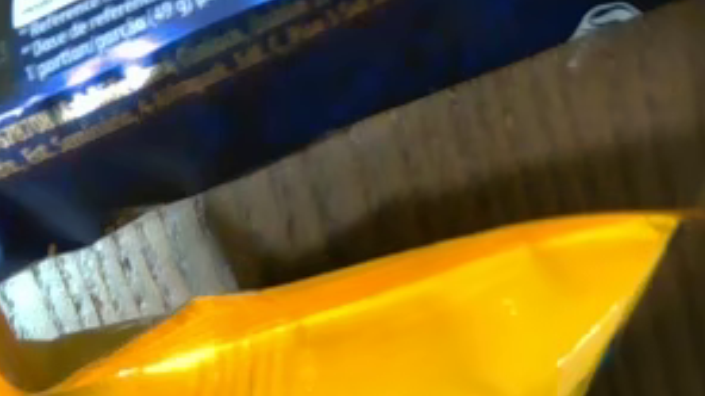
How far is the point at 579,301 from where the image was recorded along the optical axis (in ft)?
0.224

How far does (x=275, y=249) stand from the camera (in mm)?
95

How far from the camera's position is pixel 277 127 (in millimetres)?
73

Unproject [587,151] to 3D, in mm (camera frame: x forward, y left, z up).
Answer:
(90, -28, 5)

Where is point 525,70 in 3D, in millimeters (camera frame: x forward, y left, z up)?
(88, -20, 15)

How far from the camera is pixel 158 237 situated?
0.096m

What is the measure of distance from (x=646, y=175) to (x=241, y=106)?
0.163ft

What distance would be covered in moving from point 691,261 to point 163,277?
0.213 feet

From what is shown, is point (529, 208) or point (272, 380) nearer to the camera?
point (272, 380)

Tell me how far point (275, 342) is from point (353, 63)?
2.7 centimetres

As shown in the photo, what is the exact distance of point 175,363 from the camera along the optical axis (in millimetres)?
74

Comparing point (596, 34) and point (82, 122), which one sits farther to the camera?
point (596, 34)

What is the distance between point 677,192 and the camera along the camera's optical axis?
0.298ft

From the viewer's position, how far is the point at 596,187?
3.59 inches

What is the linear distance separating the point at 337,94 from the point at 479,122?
24 mm

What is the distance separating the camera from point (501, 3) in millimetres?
69

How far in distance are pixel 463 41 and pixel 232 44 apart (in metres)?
0.023

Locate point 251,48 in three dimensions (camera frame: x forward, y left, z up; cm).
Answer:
(6.3, 0.8, 1.2)

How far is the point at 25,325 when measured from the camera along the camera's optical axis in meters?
0.100

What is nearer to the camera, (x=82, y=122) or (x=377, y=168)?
(x=82, y=122)
